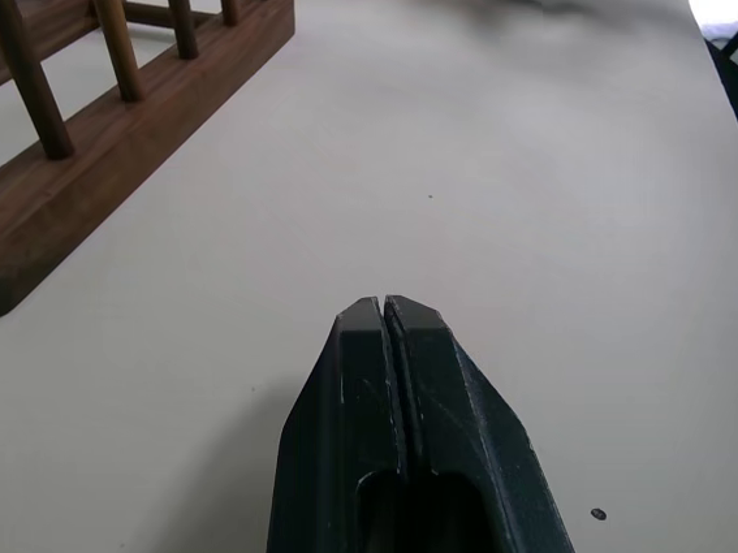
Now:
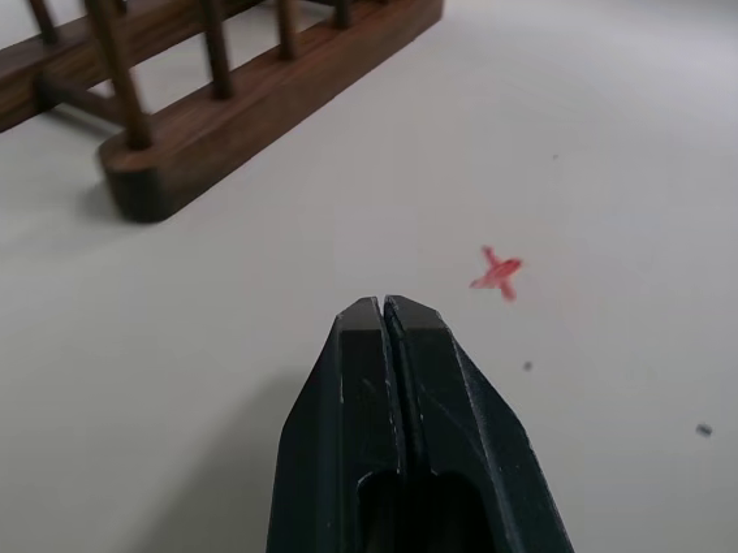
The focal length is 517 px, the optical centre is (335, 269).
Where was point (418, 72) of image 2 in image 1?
[278, 96]
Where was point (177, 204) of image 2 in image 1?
[20, 292]
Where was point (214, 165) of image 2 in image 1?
[59, 238]
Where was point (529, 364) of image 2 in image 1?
hidden
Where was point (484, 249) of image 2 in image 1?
hidden
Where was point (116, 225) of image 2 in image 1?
out of view
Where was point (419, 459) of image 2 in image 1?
on the gripper
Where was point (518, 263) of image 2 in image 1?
hidden
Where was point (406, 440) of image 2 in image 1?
on the gripper
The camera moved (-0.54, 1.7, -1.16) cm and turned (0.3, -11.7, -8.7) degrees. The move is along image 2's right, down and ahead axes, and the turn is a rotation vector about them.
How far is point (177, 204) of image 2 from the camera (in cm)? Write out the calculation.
Same point in image 1: (20, 292)
Lens distortion: small
Without the rotation = (20, 292) rotated by (-0.3, 11.7, 8.7) degrees = (150, 257)
Shift in y = 257 - 204 = 53 px
Pixels from centre = 257 - 269 = -12 px
Depth = (focal length * move down - pixels from centre * move ahead) / shift = (517 * 1.7 - (-12) * (-1.16)) / 53 = (878.9 - 13.92) / 53 = 864.98 / 53 = 16.3 cm
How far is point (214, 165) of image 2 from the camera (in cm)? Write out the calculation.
Same point in image 1: (59, 238)
Lens distortion: small
Without the rotation = (59, 238) rotated by (-0.3, 11.7, 8.7) degrees = (189, 213)
Shift in y = 213 - 165 = 48 px
Pixels from centre = 213 - 269 = -56 px
Depth = (focal length * move down - pixels from centre * move ahead) / shift = (517 * 1.7 - (-56) * (-1.16)) / 48 = (878.9 - 64.96) / 48 = 813.94 / 48 = 17.0 cm
